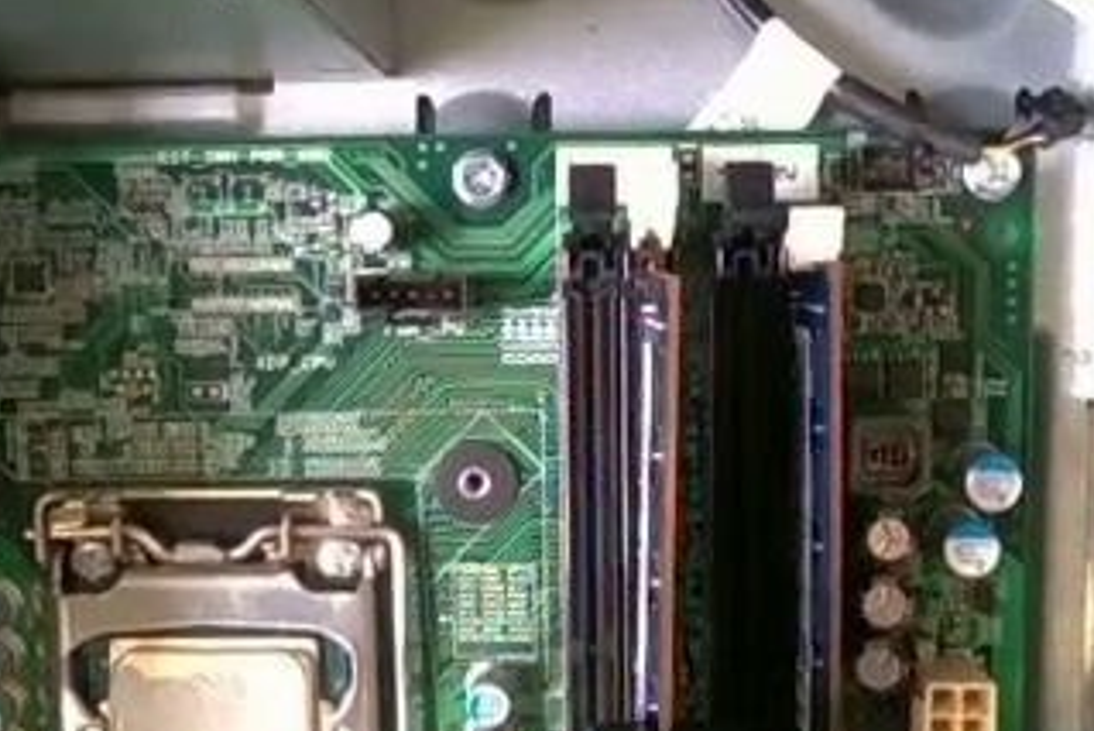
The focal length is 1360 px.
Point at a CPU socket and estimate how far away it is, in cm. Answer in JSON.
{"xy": [231, 619], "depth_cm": 19.5}
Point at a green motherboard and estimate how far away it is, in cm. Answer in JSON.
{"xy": [12, 550], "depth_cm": 19.8}
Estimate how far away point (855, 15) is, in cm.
20.0
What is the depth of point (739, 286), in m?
0.176
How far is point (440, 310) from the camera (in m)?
0.192
